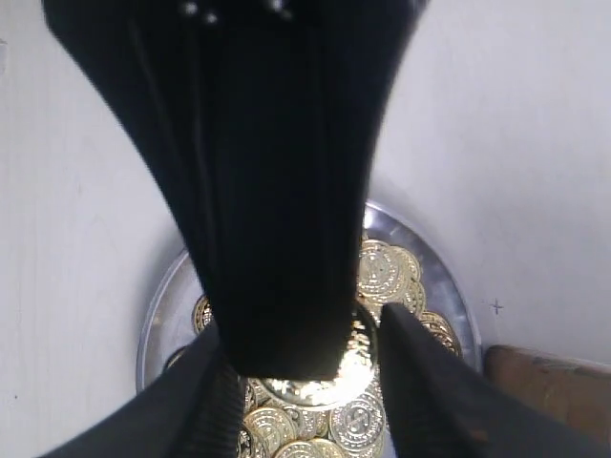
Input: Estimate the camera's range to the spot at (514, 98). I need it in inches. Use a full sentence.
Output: The camera sees the spot at (514, 98) at a depth of 13 in.
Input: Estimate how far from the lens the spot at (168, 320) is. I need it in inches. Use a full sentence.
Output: The distance between the lens and the spot at (168, 320) is 11 in.
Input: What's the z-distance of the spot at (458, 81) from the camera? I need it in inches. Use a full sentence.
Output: The photo places the spot at (458, 81) at a depth of 13 in.
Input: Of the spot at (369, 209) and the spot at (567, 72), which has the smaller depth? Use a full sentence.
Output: Of the two, the spot at (369, 209) and the spot at (567, 72), the one nearest the camera is the spot at (369, 209).
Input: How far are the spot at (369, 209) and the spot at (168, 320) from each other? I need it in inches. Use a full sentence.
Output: The Euclidean distance from the spot at (369, 209) to the spot at (168, 320) measures 5 in.
